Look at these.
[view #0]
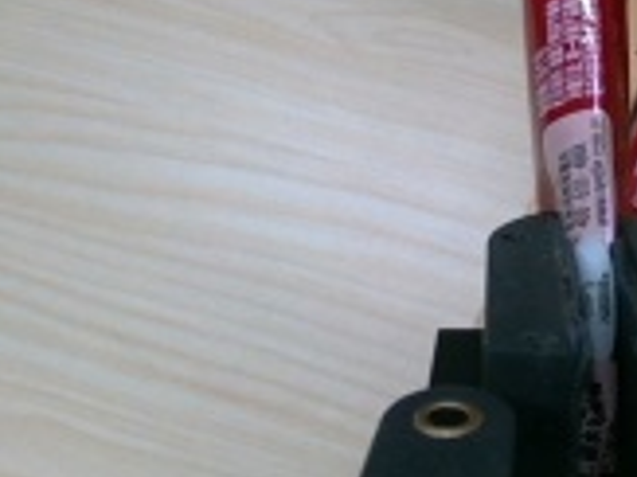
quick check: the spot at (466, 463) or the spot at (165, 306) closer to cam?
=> spot at (466, 463)
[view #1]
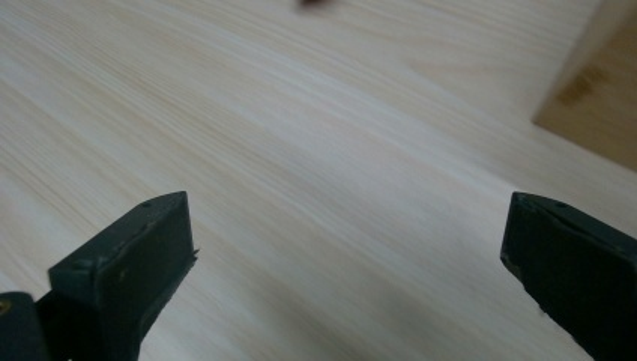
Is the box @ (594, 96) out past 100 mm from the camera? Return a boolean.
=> true
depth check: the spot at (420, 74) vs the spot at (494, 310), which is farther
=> spot at (420, 74)
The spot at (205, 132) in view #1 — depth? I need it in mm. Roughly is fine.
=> 166
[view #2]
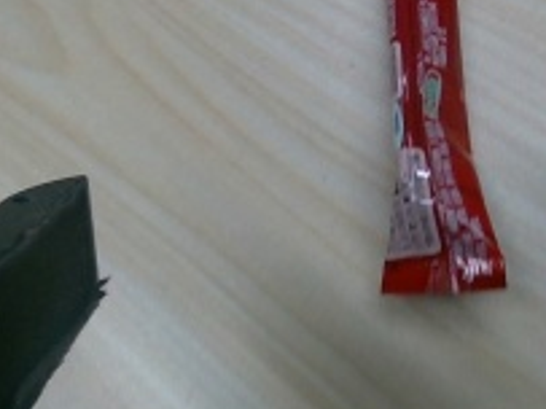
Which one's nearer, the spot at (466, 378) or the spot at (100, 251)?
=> spot at (466, 378)
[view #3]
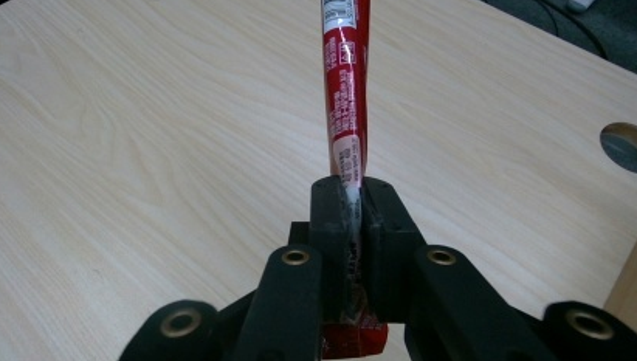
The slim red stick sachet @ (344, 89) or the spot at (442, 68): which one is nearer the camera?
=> slim red stick sachet @ (344, 89)
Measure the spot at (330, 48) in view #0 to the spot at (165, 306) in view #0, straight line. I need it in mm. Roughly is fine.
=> 107
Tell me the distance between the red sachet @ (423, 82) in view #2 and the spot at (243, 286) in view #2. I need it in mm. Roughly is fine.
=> 71
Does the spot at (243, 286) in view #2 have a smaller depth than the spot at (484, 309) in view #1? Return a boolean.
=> false
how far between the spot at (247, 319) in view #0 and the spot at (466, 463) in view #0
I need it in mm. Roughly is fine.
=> 204
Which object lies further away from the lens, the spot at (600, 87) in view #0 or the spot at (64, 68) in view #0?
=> spot at (64, 68) in view #0
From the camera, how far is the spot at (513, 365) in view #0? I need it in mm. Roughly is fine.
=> 75
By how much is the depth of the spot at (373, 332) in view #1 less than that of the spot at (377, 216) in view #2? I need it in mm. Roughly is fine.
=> 26
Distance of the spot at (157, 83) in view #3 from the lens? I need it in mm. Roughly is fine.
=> 299
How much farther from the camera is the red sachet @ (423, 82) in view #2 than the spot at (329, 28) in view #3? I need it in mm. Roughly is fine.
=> 33
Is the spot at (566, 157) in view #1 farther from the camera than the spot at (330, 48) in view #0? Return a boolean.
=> false
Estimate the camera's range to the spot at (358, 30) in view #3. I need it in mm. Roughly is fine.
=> 118
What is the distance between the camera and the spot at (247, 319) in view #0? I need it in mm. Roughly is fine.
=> 268
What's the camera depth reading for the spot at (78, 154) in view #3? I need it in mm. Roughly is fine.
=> 267
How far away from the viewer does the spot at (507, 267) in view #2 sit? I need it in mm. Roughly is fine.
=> 139
